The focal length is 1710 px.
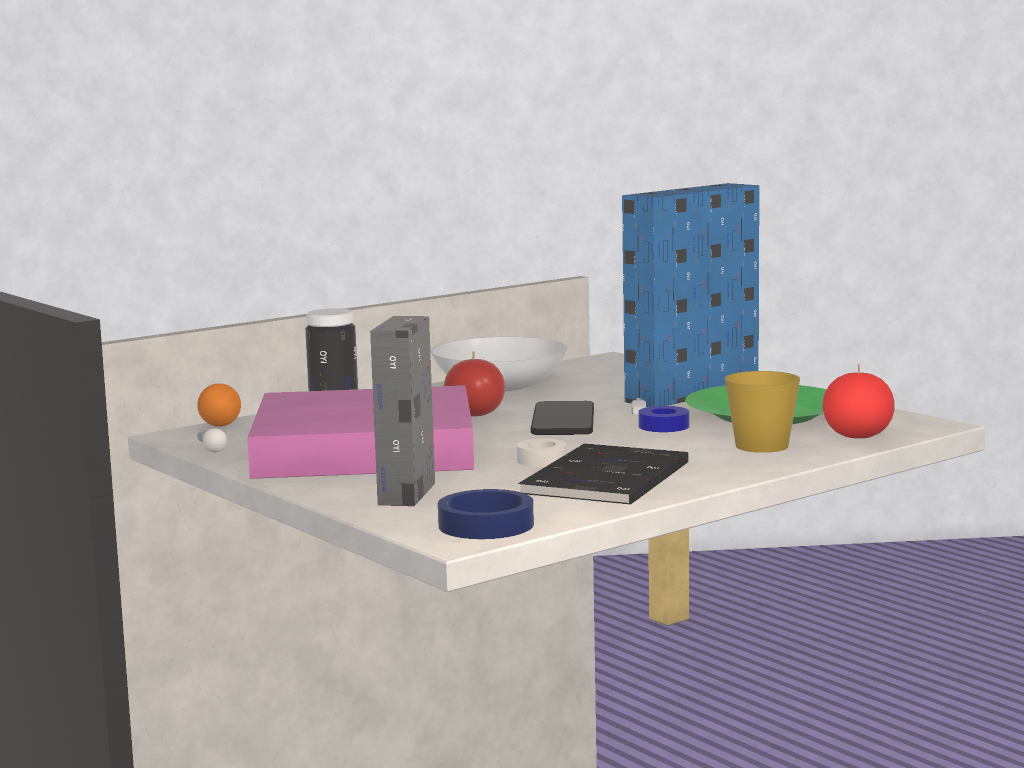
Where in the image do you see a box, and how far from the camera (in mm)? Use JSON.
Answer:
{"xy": [402, 410], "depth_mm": 1741}

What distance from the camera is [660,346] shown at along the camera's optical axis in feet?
7.116

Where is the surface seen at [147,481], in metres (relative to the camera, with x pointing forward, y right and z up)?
(2.204, -0.470, -0.126)

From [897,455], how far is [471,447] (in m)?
0.488

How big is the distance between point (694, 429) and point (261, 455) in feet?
1.735

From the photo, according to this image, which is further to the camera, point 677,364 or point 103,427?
point 677,364

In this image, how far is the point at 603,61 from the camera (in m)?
4.271

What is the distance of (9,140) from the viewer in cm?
420.2

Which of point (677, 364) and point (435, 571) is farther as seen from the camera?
point (677, 364)

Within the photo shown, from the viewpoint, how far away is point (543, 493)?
1.788m

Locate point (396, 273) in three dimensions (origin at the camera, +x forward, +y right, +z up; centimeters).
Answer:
(434.0, -29.4, 28.1)

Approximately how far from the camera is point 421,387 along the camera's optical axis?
1779 millimetres

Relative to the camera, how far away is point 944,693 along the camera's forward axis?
139.75 inches

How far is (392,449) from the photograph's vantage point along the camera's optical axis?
175.1 centimetres

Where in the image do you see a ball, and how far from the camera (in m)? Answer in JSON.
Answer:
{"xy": [219, 404], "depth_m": 2.113}

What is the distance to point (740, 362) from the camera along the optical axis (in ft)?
7.460

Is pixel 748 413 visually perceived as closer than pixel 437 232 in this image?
Yes

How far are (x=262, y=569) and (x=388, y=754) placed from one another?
1.236 ft

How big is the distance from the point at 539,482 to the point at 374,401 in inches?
7.75
